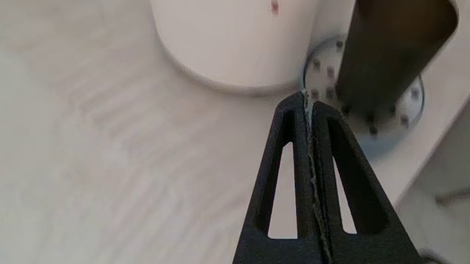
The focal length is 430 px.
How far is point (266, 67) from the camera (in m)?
0.408
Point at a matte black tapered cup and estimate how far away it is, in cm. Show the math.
Pixel: (404, 20)
Endpoints: (352, 16), (421, 71)
Size in pixels = √((421 - 352)² + (71 - 16)²) = 88 px
Physical size ≈ 6.8 cm
Depth = focal length · physical size / size in pixels = 430 · 6.8 / 88 = 33.2 cm
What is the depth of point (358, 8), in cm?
31.6
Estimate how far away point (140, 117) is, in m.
0.434
